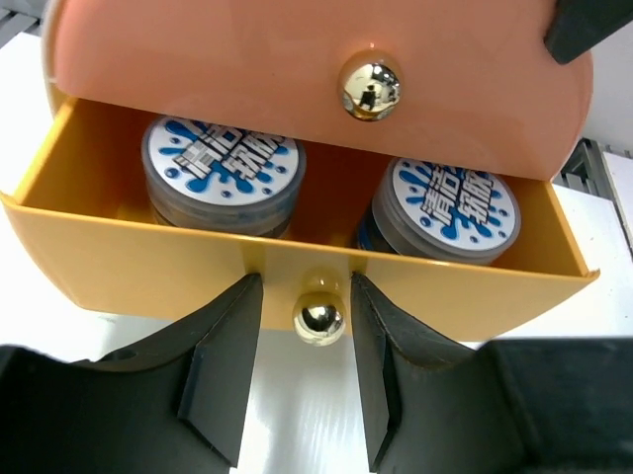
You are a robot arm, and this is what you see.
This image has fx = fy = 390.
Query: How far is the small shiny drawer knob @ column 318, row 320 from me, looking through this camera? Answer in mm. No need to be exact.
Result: ~157 mm
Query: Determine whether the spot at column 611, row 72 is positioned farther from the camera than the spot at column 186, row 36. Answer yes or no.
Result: yes
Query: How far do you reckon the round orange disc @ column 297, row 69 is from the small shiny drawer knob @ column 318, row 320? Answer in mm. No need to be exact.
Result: ~95 mm
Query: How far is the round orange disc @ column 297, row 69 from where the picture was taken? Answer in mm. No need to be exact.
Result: ~132 mm
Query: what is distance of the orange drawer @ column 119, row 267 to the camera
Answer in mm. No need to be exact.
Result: ~143 mm
